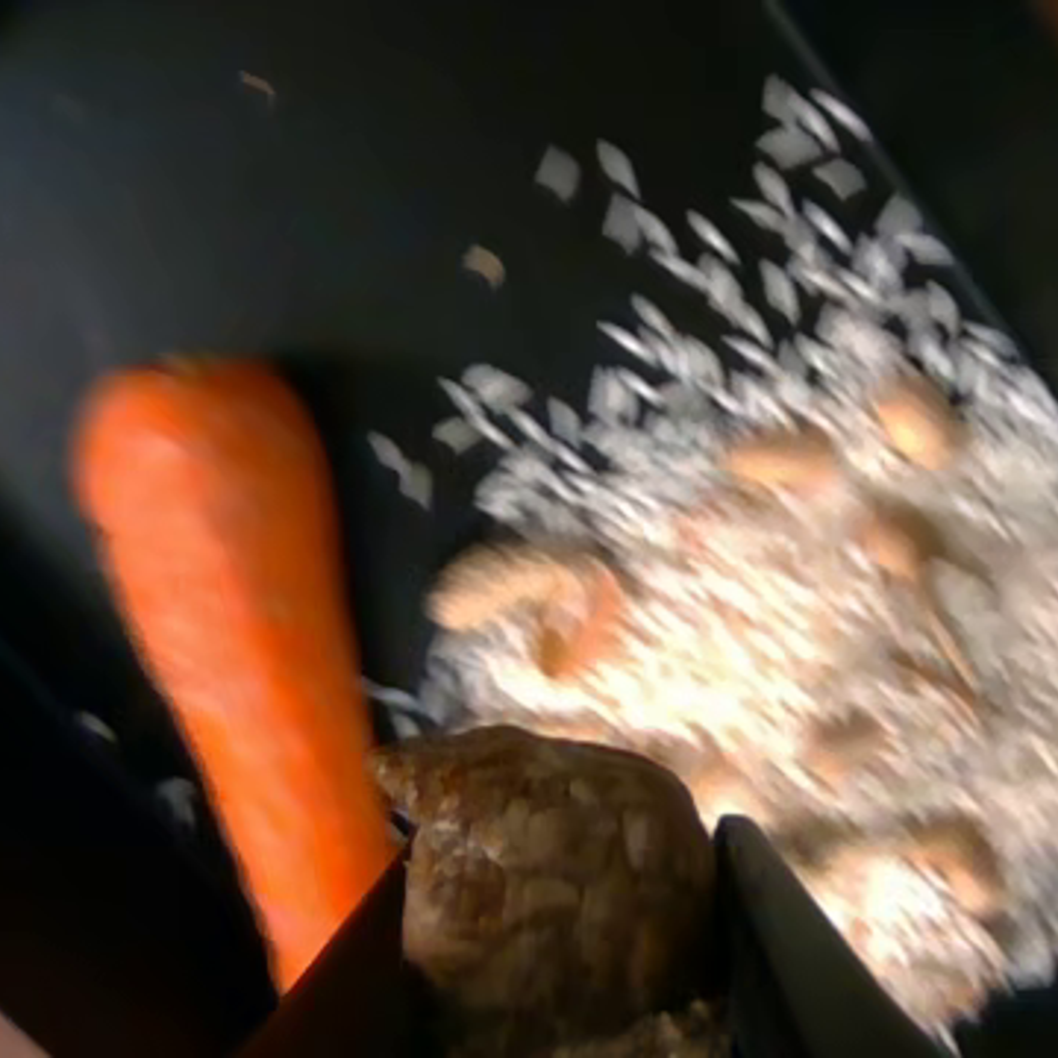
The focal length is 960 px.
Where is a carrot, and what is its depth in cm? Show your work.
Pixel: (201, 468)
Endpoints: (167, 692), (348, 624)
Apparent size = sqrt((348 - 167)^2 + (692 - 624)^2) = 193 px
Physical size ≈ 2.7 cm
Depth = focal length * physical size / apparent size = 960 * 2.7 / 193 = 13.4 cm
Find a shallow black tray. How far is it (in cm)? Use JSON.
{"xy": [13, 207], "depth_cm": 15.1}
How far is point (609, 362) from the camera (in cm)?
15.4
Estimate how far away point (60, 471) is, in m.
0.160
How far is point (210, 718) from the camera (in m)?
0.139
